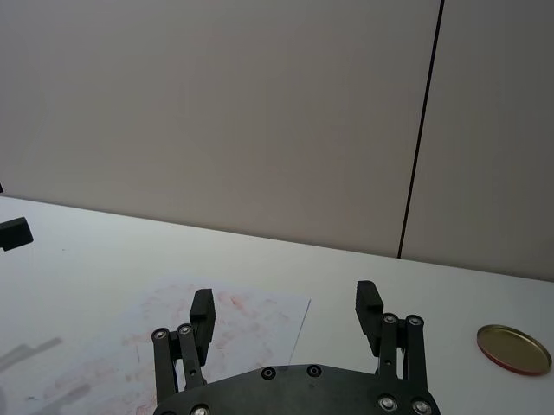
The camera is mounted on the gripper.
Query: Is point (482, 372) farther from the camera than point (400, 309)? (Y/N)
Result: N
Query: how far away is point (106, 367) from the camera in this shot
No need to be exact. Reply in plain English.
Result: Around 33 centimetres.
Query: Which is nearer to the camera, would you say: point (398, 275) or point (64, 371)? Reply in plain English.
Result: That would be point (64, 371).
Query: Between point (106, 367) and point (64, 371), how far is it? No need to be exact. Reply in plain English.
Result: I get 4 centimetres.
